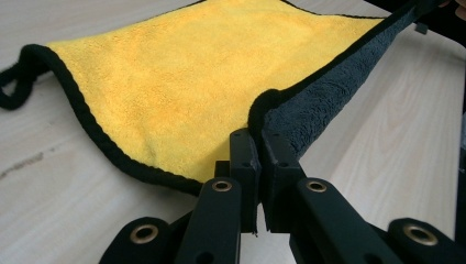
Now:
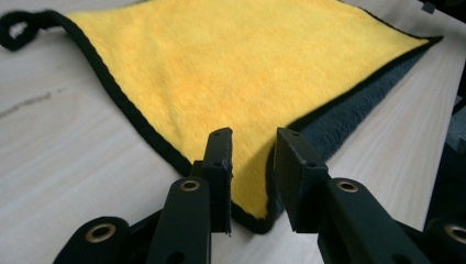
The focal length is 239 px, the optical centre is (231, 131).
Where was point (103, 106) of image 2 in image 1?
[100, 164]
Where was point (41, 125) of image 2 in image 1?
[32, 194]
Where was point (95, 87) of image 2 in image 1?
[90, 142]
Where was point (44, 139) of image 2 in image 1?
[36, 210]
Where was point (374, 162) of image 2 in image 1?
[388, 206]
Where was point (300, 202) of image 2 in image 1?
on the gripper
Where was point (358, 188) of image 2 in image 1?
on the gripper
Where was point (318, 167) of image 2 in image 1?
on the gripper
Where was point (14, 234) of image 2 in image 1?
out of view
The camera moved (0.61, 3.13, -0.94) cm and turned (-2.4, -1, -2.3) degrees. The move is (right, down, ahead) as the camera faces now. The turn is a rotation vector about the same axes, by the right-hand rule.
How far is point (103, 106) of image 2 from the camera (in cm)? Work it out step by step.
In image 1: (100, 164)
Lens distortion: small
Without the rotation = (100, 164) rotated by (2.4, 1, 2.3) degrees = (105, 148)
Shift in y = 148 - 106 = 42 px
Pixels from centre = 148 - 131 = 17 px
Depth = (focal length * move down - pixels from centre * move ahead) / shift = (239 * 3.13 - 17 * (-0.94)) / 42 = (748.07 - (-15.98)) / 42 = 764.05 / 42 = 18.2 cm
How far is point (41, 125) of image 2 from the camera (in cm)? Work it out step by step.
In image 1: (32, 194)
Lens distortion: small
Without the rotation = (32, 194) rotated by (2.4, 1, 2.3) degrees = (39, 175)
Shift in y = 175 - 125 = 50 px
Pixels from centre = 175 - 131 = 44 px
Depth = (focal length * move down - pixels from centre * move ahead) / shift = (239 * 3.13 - 44 * (-0.94)) / 50 = (748.07 - (-41.36)) / 50 = 789.43 / 50 = 15.8 cm
